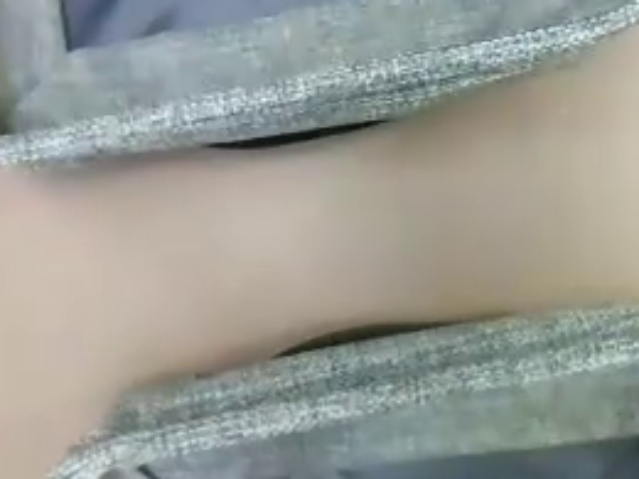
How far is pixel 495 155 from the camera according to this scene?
0.998 feet

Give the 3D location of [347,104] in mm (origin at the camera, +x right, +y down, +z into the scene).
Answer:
(7, -36, 235)

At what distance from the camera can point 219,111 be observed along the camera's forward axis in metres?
0.224

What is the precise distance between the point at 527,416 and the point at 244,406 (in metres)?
0.105

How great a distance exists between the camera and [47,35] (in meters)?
0.305

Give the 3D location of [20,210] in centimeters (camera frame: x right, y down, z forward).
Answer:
(-11.1, -1.1, 31.9)

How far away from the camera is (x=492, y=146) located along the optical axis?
0.998 ft

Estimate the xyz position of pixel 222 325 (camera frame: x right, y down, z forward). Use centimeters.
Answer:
(-3.5, 3.0, 31.4)

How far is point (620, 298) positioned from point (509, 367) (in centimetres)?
9.9

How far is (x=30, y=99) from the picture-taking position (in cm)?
30.2

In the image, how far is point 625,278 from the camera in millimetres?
302

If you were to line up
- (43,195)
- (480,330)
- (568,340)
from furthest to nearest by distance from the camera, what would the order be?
(43,195) → (480,330) → (568,340)

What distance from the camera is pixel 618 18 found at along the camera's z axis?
0.708ft

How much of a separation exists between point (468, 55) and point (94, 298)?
0.552 ft

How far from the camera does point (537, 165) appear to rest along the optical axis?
0.303 m

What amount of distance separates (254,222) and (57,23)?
101 mm

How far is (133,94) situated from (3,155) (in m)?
0.081

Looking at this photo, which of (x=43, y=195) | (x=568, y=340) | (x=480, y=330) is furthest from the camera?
(x=43, y=195)

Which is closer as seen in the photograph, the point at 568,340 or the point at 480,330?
the point at 568,340

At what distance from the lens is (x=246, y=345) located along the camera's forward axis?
314mm

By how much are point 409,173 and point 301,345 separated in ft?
0.232
